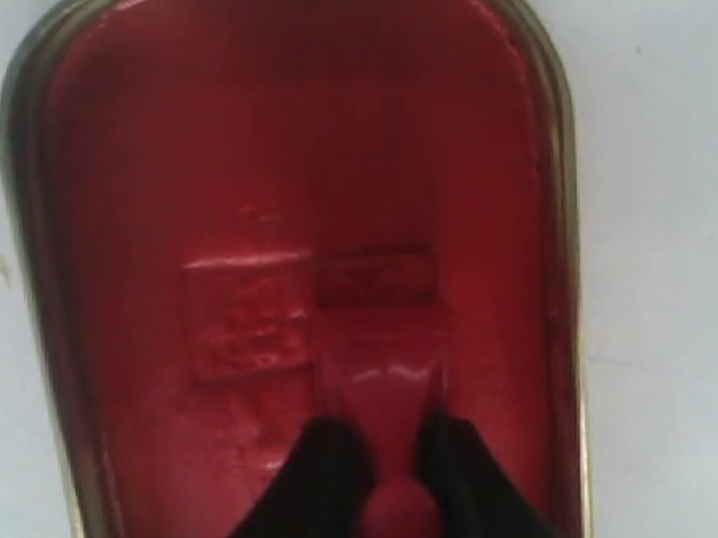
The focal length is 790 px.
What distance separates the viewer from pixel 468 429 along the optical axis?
0.366 feet

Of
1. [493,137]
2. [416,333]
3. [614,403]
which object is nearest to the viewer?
[416,333]

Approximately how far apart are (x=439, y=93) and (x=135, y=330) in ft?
0.203

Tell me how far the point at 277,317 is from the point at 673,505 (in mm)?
89

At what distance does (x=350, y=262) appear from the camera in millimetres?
125

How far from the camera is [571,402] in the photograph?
0.148 m

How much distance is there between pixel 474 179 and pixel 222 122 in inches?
1.61

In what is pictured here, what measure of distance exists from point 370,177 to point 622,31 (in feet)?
0.172

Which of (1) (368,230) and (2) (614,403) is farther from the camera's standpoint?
(2) (614,403)

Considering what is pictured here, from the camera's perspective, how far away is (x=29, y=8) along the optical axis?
0.135 metres

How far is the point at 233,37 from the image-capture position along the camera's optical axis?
12.2 cm

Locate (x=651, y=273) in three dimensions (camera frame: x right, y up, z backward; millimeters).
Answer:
(54, -1, -145)

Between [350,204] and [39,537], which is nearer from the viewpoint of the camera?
[350,204]

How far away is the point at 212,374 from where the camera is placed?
0.128 m

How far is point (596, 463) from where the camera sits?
0.152m

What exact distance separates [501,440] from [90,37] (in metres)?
0.095

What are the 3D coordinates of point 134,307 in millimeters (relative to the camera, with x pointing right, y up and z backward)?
(-36, -6, -129)

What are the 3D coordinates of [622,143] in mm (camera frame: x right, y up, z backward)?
(47, 22, -140)

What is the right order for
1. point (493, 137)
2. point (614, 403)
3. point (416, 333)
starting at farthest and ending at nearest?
point (614, 403) → point (493, 137) → point (416, 333)

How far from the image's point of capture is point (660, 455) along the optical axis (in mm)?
152

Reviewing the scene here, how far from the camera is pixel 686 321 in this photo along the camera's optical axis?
147mm

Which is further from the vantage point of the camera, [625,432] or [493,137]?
[625,432]

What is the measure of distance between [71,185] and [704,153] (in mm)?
109
